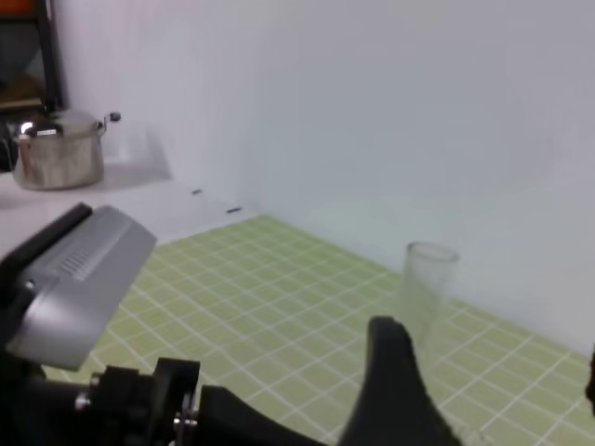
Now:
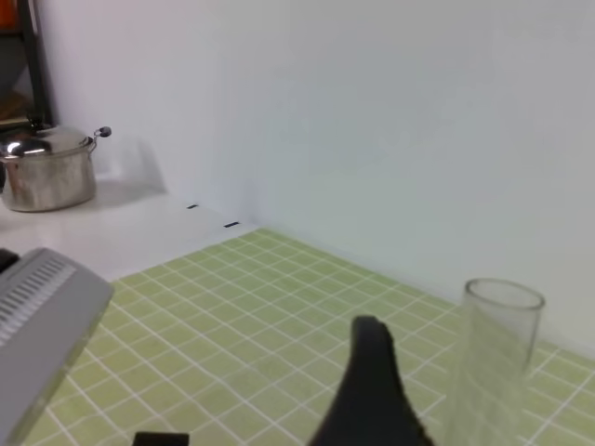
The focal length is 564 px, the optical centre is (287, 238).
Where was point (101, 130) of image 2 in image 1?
[111, 115]
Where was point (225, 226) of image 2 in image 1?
[227, 211]
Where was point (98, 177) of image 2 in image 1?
[106, 161]
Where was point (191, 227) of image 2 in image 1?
[194, 211]
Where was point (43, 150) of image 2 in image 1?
[55, 132]
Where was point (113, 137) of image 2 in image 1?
[123, 123]
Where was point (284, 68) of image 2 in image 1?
[289, 62]
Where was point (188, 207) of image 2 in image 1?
[192, 192]
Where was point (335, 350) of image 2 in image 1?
[326, 327]
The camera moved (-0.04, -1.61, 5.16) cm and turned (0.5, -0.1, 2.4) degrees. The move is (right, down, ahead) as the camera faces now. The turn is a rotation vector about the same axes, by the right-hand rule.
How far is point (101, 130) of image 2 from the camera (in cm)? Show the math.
Same point in image 1: (111, 115)
Lens distortion: small
Corrected for the turn = (111, 115) rotated by (-0.5, 0.1, -2.4) degrees = (108, 128)
Shift in x = 108 − 101 = 7 px, too small to triangulate
Estimated depth ≈ 134.9 cm
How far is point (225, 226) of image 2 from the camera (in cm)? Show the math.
Same point in image 1: (227, 211)
Lens distortion: small
Corrected for the turn = (227, 211) rotated by (-0.5, 0.1, -2.4) degrees = (227, 218)
Shift in y = 218 − 226 = -8 px, too small to triangulate
Estimated depth ≈ 109.8 cm
